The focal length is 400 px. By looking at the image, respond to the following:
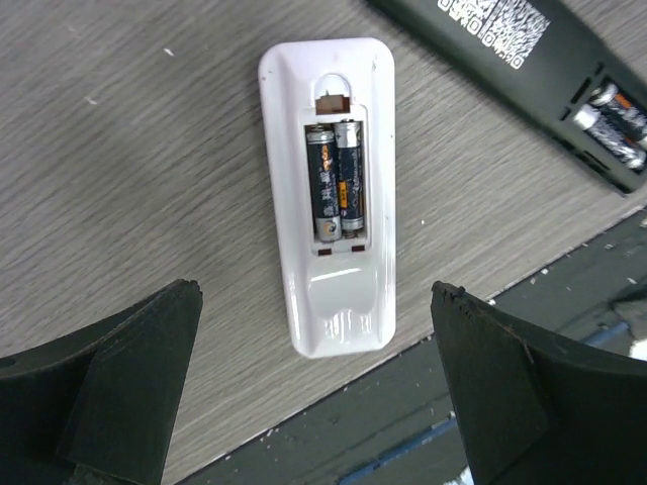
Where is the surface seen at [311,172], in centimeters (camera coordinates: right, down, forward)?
(-0.5, -2.7, 14.8)

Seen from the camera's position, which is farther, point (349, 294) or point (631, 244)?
point (631, 244)

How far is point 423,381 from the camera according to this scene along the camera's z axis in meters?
0.215

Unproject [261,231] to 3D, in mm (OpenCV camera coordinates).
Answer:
(-27, -6, 173)

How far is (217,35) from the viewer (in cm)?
14.4

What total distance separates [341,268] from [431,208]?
5.2cm

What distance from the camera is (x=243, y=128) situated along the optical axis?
0.514 feet

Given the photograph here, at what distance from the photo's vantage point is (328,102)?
13.9 cm

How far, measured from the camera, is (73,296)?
0.565 feet

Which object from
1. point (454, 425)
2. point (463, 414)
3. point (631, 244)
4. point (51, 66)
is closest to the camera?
point (463, 414)

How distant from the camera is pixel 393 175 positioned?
156 mm

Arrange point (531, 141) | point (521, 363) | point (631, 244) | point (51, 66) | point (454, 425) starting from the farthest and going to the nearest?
point (454, 425) → point (631, 244) → point (531, 141) → point (51, 66) → point (521, 363)

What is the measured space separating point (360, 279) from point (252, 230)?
0.051 meters

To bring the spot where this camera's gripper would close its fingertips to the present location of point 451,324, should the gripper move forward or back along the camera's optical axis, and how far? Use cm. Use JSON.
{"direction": "back", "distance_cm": 2.1}

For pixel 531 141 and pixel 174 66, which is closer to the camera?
pixel 174 66

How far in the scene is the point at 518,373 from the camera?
0.086 metres

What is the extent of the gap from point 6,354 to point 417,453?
21.9cm

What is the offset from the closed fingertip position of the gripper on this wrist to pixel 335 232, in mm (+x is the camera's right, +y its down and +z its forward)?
(8, -23, 7)

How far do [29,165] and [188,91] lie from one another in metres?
0.068

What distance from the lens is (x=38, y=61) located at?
140 millimetres

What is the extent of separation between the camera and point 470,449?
0.372 ft

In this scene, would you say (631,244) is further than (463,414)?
Yes

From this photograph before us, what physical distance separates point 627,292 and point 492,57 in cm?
15.4

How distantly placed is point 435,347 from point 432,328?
0.037 ft

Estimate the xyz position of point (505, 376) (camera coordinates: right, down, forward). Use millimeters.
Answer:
(42, 31, 91)

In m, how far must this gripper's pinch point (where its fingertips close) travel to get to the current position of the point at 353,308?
0.028

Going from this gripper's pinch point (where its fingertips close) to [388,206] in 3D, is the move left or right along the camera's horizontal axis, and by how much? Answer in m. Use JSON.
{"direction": "right", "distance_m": 0.029}
